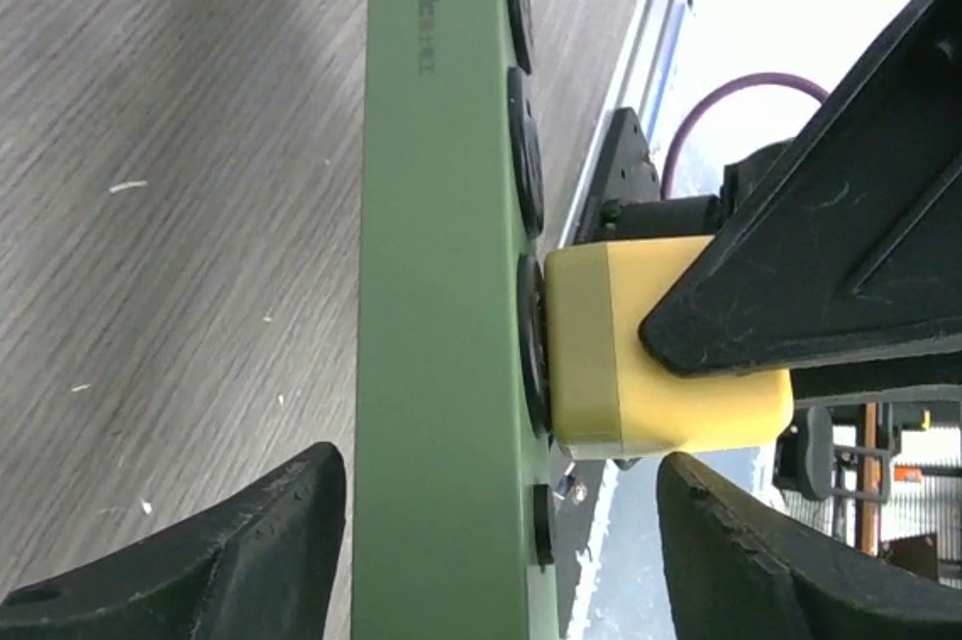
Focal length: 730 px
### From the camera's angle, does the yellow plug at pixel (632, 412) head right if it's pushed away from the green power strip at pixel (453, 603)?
yes

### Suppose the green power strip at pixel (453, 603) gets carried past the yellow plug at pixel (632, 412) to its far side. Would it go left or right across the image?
right

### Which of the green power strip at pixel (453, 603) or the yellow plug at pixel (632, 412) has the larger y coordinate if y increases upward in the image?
the yellow plug

